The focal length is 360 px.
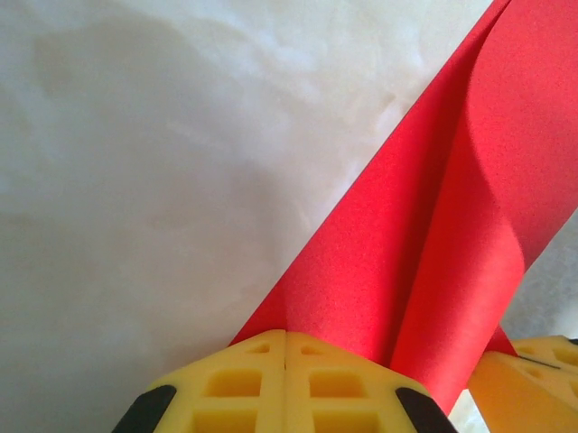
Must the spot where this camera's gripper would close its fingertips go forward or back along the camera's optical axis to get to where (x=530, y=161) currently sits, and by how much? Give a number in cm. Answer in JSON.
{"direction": "forward", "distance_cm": 2.4}

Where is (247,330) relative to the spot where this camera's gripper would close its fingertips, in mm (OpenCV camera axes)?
(-10, -7, -7)

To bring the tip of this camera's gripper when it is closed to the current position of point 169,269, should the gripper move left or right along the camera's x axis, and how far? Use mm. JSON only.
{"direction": "left", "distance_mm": 24}

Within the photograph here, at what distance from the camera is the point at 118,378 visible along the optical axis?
0.247ft

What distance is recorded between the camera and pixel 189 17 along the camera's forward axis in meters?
0.059

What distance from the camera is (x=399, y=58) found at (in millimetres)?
82

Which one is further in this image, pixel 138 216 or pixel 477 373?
pixel 477 373

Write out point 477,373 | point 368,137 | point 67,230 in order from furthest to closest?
point 477,373 → point 368,137 → point 67,230

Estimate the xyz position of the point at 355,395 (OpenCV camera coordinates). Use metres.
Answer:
(0.014, 0.035, 0.070)

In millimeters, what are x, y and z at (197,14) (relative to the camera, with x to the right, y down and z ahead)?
(-15, -35, 60)

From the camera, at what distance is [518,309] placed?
6.15 inches

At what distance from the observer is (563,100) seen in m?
0.114

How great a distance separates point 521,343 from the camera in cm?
12.5

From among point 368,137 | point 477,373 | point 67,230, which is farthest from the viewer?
point 477,373

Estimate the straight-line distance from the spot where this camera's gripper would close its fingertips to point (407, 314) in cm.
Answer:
4.1

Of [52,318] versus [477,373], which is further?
[477,373]

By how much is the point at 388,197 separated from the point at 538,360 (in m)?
0.080

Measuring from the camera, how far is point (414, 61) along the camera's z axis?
8.4 cm

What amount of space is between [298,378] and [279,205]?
36 mm

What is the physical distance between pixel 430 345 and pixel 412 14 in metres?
0.090

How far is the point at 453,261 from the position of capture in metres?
0.098

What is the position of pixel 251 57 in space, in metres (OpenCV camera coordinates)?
(-0.006, -0.030, 0.066)

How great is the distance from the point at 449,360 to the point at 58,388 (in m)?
0.100

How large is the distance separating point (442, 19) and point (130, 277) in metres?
0.092

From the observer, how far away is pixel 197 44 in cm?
6.1

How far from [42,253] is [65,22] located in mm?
37

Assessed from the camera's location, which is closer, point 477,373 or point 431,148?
point 431,148
